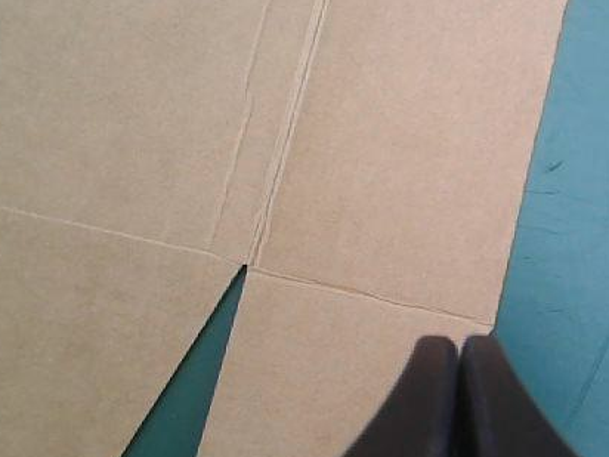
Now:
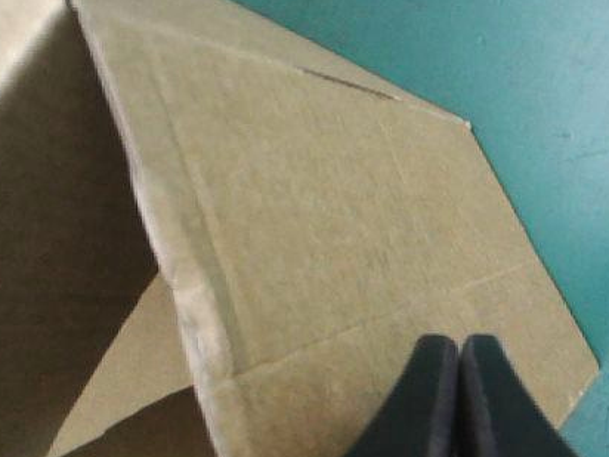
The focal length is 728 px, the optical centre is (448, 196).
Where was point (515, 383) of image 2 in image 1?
on the gripper
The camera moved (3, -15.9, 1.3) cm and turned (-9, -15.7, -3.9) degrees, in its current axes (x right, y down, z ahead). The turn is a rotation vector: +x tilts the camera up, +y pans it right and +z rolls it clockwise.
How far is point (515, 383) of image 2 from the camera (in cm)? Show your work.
In image 1: it moves with the camera, so can't triangulate
Depth by eye ≈ 10.1 cm
